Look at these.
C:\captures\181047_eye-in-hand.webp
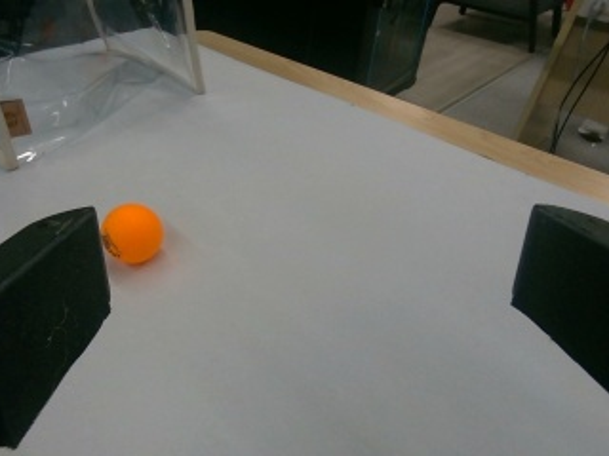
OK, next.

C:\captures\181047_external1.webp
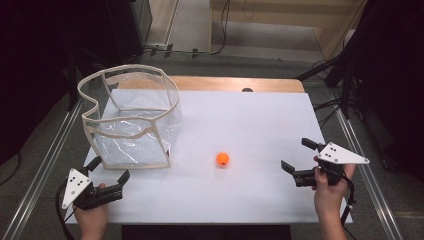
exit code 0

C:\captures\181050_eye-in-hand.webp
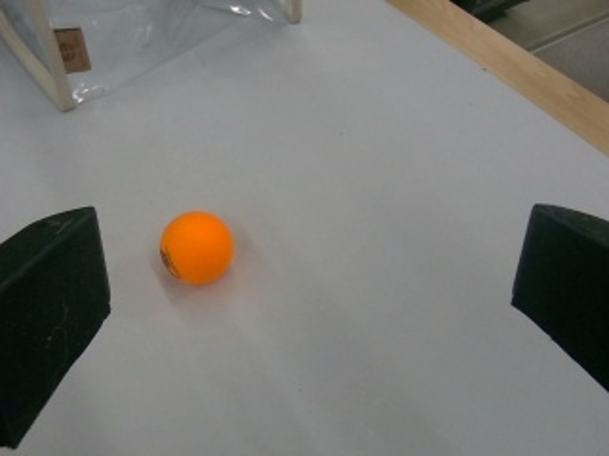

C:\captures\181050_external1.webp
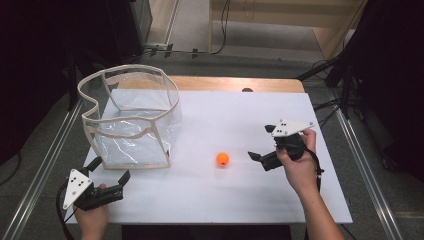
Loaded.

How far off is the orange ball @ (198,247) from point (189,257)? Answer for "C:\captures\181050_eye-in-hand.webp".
0.3 inches
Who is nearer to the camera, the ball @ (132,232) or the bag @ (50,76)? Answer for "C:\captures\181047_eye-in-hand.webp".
The ball
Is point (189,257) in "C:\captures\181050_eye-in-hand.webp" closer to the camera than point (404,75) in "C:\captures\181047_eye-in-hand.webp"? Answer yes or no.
Yes
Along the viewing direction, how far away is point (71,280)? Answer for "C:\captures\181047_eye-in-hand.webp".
2.8 inches
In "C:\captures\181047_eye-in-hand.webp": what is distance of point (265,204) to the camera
13.4 inches
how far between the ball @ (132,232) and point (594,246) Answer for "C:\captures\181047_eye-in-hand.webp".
9.6 inches
